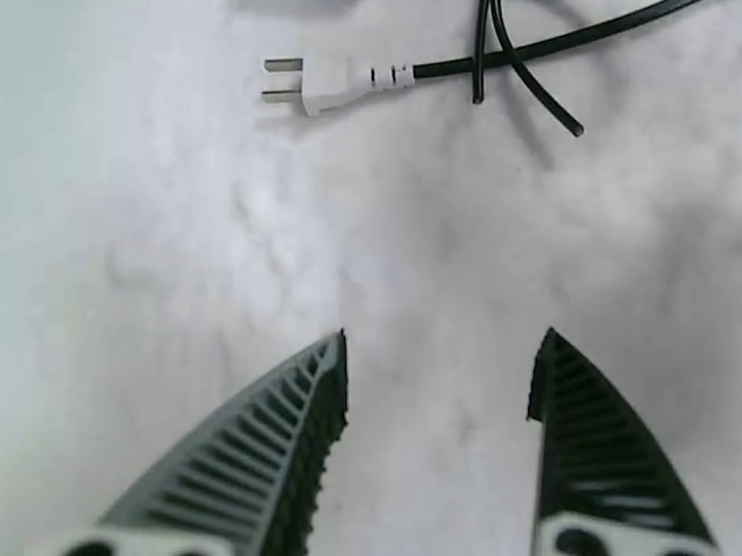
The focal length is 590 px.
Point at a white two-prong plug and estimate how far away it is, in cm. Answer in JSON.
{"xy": [326, 82], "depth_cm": 20.4}
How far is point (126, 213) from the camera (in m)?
0.216
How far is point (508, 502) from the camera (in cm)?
16.0
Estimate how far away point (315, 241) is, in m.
0.196
